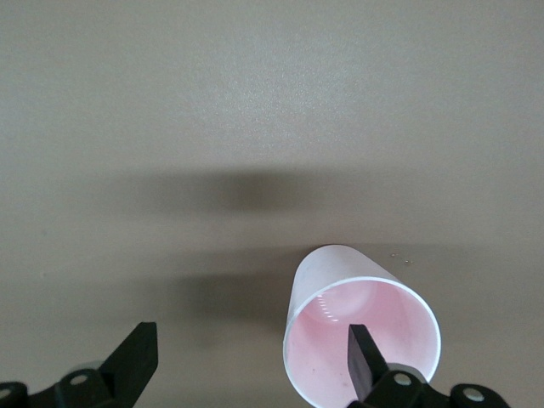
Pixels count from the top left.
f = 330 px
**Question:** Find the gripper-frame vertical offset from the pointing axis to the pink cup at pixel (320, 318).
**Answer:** 2.2 cm down

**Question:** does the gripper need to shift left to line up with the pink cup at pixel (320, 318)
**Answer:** nope

